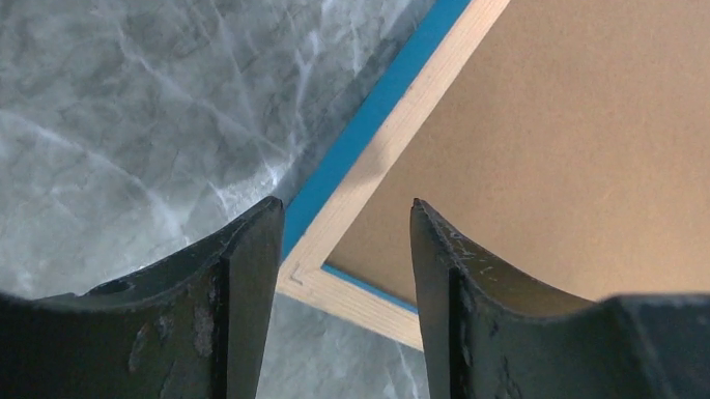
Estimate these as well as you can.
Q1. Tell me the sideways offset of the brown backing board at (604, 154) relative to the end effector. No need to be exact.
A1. Right by 14 centimetres.

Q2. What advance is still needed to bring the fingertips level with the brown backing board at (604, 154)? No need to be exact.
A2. About 7 centimetres.

